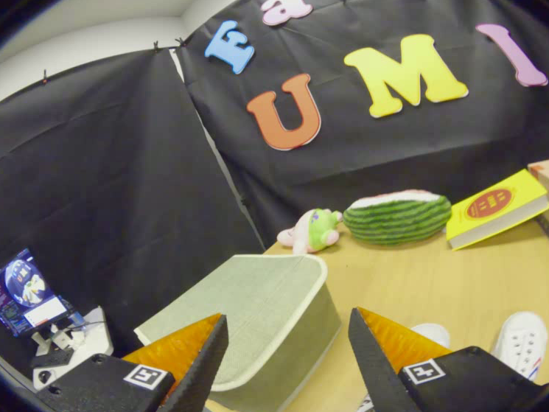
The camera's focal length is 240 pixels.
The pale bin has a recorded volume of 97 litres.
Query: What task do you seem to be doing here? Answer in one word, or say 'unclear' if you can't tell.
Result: Unclear
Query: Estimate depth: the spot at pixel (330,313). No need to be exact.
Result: Around 34cm.
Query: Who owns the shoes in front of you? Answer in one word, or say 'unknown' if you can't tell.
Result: Unknown
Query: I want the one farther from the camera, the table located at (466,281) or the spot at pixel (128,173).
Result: The spot at pixel (128,173), I'd say.
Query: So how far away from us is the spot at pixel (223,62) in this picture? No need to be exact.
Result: 86cm or so.
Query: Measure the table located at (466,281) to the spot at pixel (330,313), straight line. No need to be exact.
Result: 27cm or so.
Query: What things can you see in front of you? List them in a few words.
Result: Bin, plush toy, watermelon-patterned object, yellow book-like object, shoes, wall letters, table
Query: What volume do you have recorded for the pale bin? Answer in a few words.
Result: 97 litres
